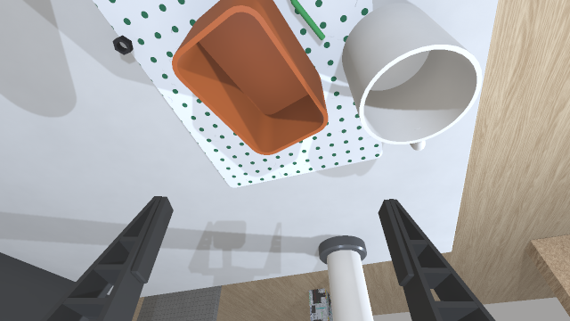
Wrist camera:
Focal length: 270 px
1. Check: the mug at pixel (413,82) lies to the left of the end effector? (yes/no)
No.
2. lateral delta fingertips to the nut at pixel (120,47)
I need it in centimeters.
That's 14 centimeters to the left.
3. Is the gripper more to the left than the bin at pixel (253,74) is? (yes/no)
No.
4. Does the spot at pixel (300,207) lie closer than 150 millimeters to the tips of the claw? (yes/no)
No.
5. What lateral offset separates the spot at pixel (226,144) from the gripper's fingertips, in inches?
Best guess: 3 inches to the left.
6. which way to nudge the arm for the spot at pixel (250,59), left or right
I'm going with left.
